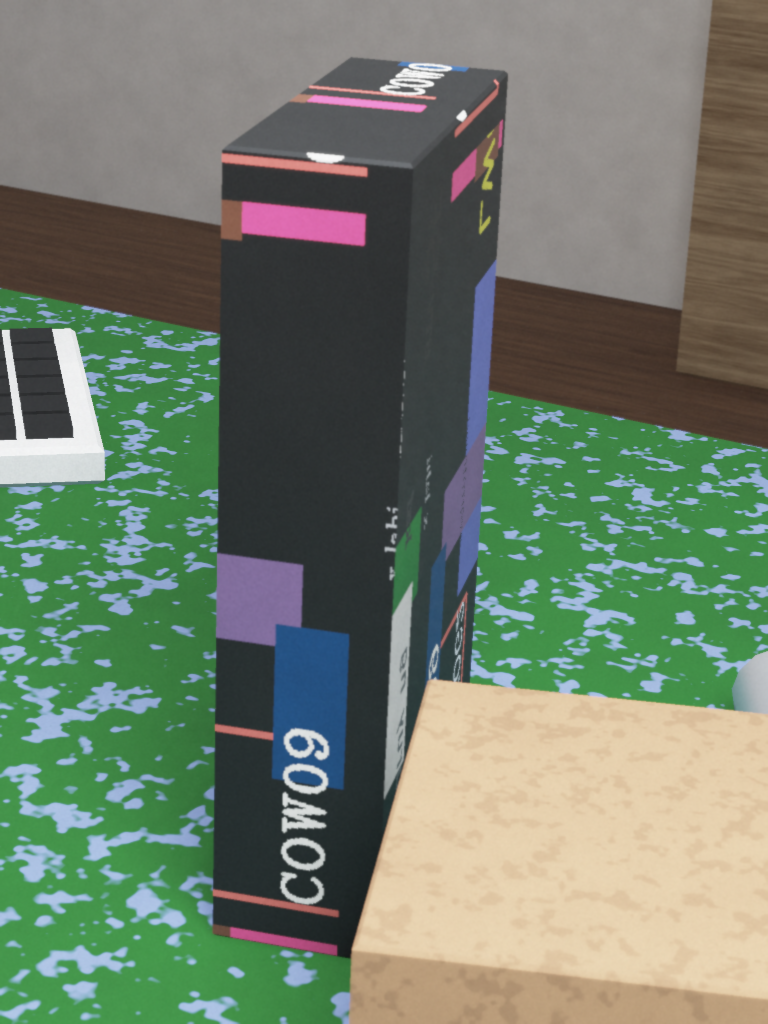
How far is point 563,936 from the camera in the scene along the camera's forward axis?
353mm

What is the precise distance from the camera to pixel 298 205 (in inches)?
16.63

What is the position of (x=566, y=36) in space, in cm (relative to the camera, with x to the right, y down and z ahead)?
(27.5, -71.5, 328.2)

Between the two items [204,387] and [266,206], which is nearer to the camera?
[266,206]

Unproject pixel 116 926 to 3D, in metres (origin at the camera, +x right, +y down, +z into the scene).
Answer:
(-0.061, 0.094, 0.494)

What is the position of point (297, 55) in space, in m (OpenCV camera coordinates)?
(-0.139, -0.733, 3.505)

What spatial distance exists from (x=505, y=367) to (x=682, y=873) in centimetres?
269.8

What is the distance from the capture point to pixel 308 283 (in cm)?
42.8

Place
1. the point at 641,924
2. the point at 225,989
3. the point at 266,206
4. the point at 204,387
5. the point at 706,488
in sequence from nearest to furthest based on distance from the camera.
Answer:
1. the point at 641,924
2. the point at 266,206
3. the point at 225,989
4. the point at 706,488
5. the point at 204,387

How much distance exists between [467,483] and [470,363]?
32 mm

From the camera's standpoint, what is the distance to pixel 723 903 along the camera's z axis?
36.4cm

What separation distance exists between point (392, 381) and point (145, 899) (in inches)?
5.82

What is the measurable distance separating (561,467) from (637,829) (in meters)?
0.390

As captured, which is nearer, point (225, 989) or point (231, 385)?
point (231, 385)

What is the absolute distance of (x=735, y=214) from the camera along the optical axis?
2942 millimetres

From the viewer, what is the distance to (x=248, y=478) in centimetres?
44.7

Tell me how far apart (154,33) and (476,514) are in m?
3.205

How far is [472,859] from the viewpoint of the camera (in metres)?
0.373

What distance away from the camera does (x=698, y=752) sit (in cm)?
41.2

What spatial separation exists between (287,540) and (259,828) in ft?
0.228

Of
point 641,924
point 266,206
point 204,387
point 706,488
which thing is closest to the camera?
point 641,924

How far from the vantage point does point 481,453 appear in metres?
0.534
